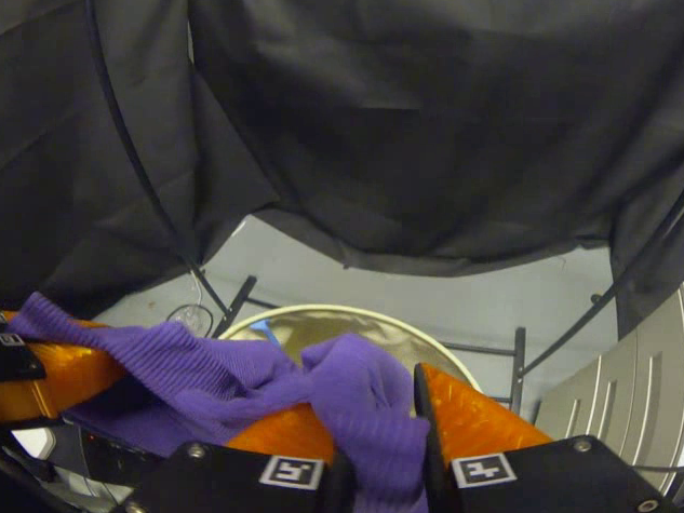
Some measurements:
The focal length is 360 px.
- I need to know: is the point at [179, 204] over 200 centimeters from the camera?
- No.
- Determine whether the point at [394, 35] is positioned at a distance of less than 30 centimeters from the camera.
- No.
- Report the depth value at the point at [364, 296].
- 103.1 centimeters.
